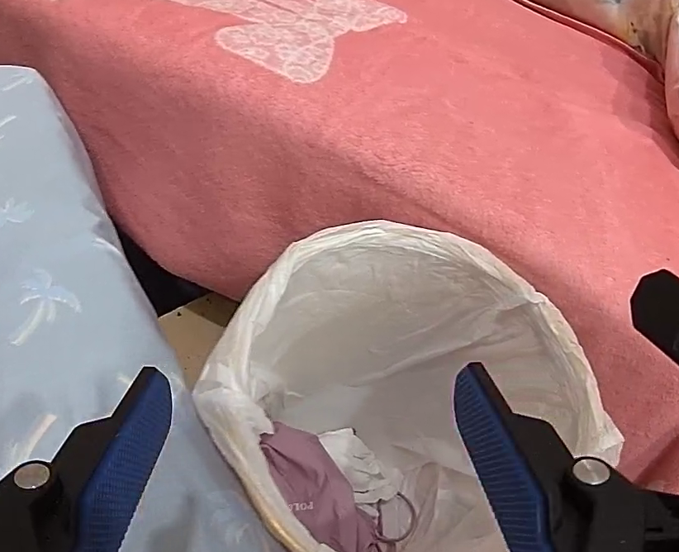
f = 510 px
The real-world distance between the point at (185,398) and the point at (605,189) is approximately 41.1 cm.
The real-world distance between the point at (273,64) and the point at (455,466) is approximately 38.0 cm.
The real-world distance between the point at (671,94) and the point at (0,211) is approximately 72.0 cm.
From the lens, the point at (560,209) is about 38.9 cm away.
